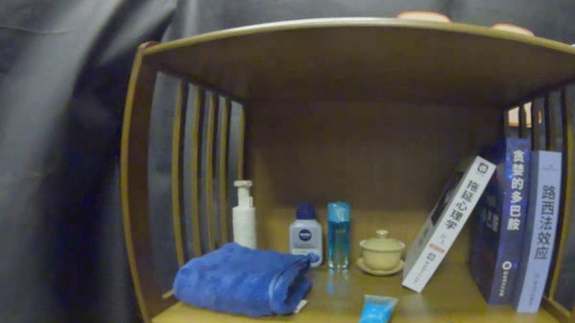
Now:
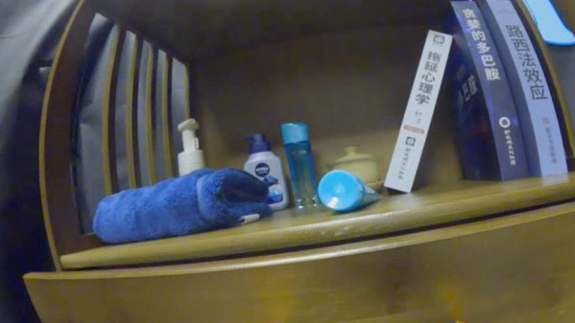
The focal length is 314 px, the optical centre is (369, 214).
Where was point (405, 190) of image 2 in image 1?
[417, 290]
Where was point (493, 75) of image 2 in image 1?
[514, 225]
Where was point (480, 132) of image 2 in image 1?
[488, 258]
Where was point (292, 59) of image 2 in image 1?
[347, 124]
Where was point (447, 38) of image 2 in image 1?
[490, 168]
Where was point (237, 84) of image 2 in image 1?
[291, 137]
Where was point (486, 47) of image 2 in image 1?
[519, 197]
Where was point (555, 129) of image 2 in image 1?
[541, 281]
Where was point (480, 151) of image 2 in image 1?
[485, 268]
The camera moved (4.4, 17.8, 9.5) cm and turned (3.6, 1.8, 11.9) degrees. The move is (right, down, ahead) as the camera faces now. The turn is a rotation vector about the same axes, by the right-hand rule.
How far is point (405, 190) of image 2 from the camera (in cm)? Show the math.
In image 1: (417, 290)
Lens distortion: too large to triangulate
Depth by eye: about 36.8 cm
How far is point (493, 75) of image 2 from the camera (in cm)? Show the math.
In image 1: (514, 225)
Lens distortion: too large to triangulate
Depth by eye: about 29.9 cm
